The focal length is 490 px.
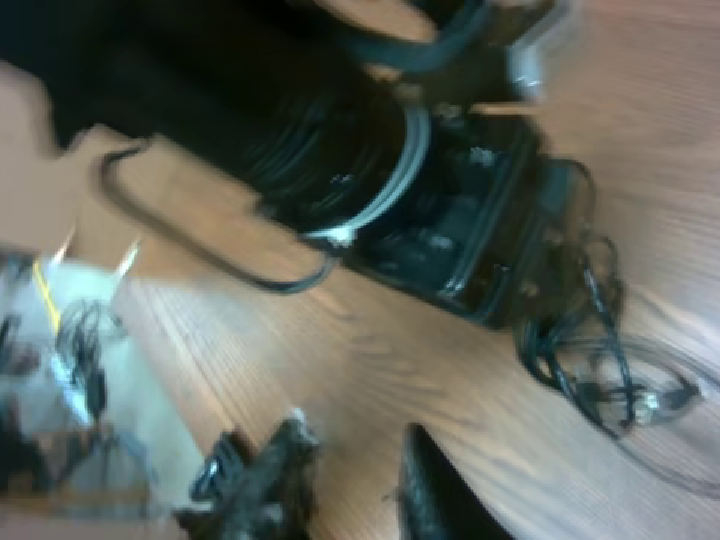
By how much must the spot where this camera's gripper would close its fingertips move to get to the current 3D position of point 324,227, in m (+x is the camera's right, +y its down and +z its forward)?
(-0.013, -0.049, 0.072)

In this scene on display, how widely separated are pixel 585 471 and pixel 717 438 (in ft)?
0.292

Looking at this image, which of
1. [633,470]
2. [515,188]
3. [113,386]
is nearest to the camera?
[515,188]

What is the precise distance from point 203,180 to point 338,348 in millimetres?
401

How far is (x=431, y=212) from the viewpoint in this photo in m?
0.169

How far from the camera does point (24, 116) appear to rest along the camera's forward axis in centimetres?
67.1

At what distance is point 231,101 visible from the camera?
0.418ft

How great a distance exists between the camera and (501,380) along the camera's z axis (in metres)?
0.413

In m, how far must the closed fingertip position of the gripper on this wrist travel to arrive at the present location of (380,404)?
0.395

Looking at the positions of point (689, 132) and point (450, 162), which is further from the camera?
point (689, 132)

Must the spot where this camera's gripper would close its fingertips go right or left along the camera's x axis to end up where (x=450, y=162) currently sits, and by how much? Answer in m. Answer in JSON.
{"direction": "right", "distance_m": 0.032}

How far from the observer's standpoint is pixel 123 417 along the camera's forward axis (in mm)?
2468

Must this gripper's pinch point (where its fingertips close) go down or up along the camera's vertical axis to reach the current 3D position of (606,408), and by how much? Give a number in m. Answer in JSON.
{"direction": "down", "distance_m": 0.069}

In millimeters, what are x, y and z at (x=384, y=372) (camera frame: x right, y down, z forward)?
(25, 101, 482)

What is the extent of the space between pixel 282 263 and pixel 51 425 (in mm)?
2999

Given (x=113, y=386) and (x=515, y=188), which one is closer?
(x=515, y=188)

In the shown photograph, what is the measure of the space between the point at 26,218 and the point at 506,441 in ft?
2.424

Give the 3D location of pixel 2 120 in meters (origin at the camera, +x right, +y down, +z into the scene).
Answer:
(-0.485, -0.203, 0.657)

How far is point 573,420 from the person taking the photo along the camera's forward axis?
1.222ft

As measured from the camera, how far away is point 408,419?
1.490 ft

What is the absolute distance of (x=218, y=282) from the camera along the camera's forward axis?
67.9cm

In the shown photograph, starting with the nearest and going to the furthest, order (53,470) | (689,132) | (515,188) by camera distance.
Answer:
(515,188) → (689,132) → (53,470)

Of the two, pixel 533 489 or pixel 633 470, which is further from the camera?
pixel 533 489

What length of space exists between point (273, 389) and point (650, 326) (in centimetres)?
39.0

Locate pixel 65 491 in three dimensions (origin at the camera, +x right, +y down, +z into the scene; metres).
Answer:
(-1.353, 1.016, 2.231)

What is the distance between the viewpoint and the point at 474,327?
0.439m

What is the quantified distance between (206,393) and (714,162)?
0.594 metres
